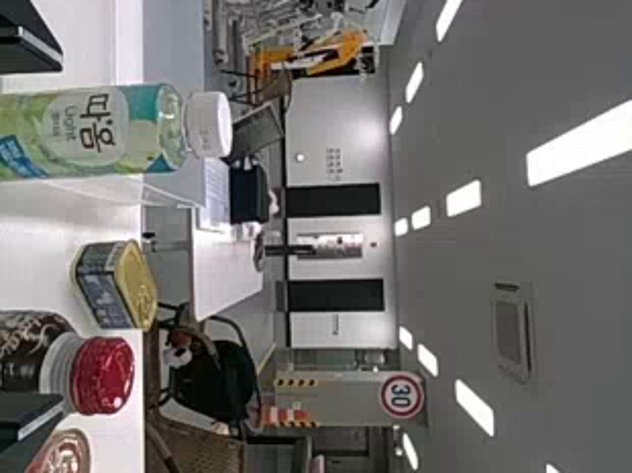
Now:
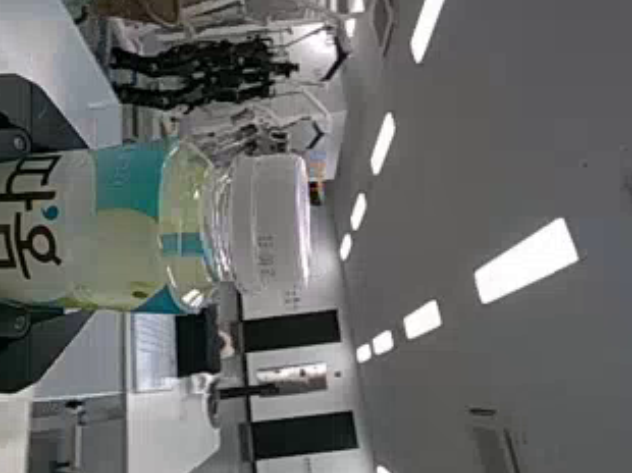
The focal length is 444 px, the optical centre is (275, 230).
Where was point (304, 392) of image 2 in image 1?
[340, 258]
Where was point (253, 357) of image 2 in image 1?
[294, 223]
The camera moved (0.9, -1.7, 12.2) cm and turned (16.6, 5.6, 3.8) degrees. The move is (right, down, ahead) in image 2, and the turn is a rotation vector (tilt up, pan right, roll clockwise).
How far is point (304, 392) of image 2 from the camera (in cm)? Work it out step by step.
Match in image 1: (340, 258)
Lens distortion: small
Without the rotation = (340, 258) rotated by (-16.6, -5.6, -3.8) degrees = (305, 389)
Parallax in y = 389 − 392 = -3 px, too small to triangulate
Depth ≈ 757.8 cm
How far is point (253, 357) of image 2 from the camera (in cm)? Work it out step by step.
Match in image 1: (294, 223)
Lens distortion: small
Without the rotation = (294, 223) rotated by (-16.6, -5.6, -3.8) degrees = (254, 355)
Parallax in y = 355 − 357 = -2 px, too small to triangulate
Depth ≈ 775.1 cm
